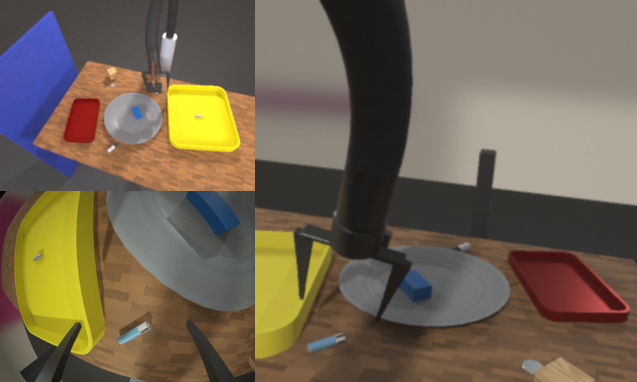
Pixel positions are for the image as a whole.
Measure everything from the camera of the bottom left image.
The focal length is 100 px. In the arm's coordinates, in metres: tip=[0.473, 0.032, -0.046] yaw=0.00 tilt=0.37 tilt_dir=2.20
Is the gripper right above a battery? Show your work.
Battery: pixel (134, 332)
Going straight down, the gripper lands at: (140, 311)
Error right in the picture ≈ -0.005 m
Error up in the picture ≈ -0.022 m
Picture right, in the arm's axes = (cos(yaw), sin(yaw)) = (cos(0.00), sin(0.00)) = (1.000, 0.000)
Picture up, in the arm's axes = (-sin(yaw), cos(yaw)) = (0.000, 1.000)
Move = error right · picture right + error up · picture up = -0.005 · (1.000, 0.000) + (-0.022) · (0.000, 1.000) = (-0.005, -0.022) m
New position = tip + move = (0.473, 0.032) + (-0.005, -0.022) = (0.468, 0.010) m
Length of the move = √((-0.005)² + (-0.022)²) = 0.023 m
Lined up (within 0.02 m)? 0.023 ≥ 0.02, so no
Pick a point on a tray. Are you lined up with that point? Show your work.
Tray: pixel (55, 268)
Going straight down, the gripper lands at: (140, 311)
Error right in the picture ≈ -0.135 m
Error up in the picture ≈ 0.059 m
Picture right, in the arm's axes = (cos(yaw), sin(yaw)) = (cos(0.00), sin(0.00)) = (1.000, 0.000)
Picture up, in the arm's axes = (-sin(yaw), cos(yaw)) = (0.000, 1.000)
Move = error right · picture right + error up · picture up = -0.135 · (1.000, 0.000) + 0.059 · (0.000, 1.000) = (-0.135, 0.059) m
New position = tip + move = (0.473, 0.032) + (-0.135, 0.059) = (0.338, 0.091) m
Length of the move = √((-0.135)² + 0.059²) = 0.147 m
Lined up (within 0.02 m)? 0.147 ≥ 0.02, so no
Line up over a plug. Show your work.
Plug: pixel (38, 257)
Going straight down, the gripper lands at: (140, 311)
Error right in the picture ≈ -0.184 m
Error up in the picture ≈ 0.088 m
Picture right, in the arm's axes = (cos(yaw), sin(yaw)) = (cos(0.00), sin(0.00)) = (1.000, 0.000)
Picture up, in the arm's axes = (-sin(yaw), cos(yaw)) = (0.000, 1.000)
Move = error right · picture right + error up · picture up = -0.184 · (1.000, 0.000) + 0.088 · (0.000, 1.000) = (-0.184, 0.088) m
New position = tip + move = (0.473, 0.032) + (-0.184, 0.088) = (0.289, 0.120) m
Length of the move = √((-0.184)² + 0.088²) = 0.204 m
Lined up to begin with (within 0.02 m)? 0.204 ≥ 0.02, so no
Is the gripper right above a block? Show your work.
Block: pixel (209, 212)
Going straight down, the gripper lands at: (140, 311)
Error right in the picture ≈ 0.074 m
Error up in the picture ≈ 0.108 m
Picture right, in the arm's axes = (cos(yaw), sin(yaw)) = (cos(0.00), sin(0.00)) = (1.000, 0.000)
Picture up, in the arm's axes = (-sin(yaw), cos(yaw)) = (0.000, 1.000)
Move = error right · picture right + error up · picture up = 0.074 · (1.000, 0.000) + 0.108 · (0.000, 1.000) = (0.074, 0.108) m
New position = tip + move = (0.473, 0.032) + (0.074, 0.108) = (0.547, 0.140) m
Length of the move = √(0.074² + 0.108²) = 0.131 m
Lined up (within 0.02 m)? 0.131 ≥ 0.02, so no
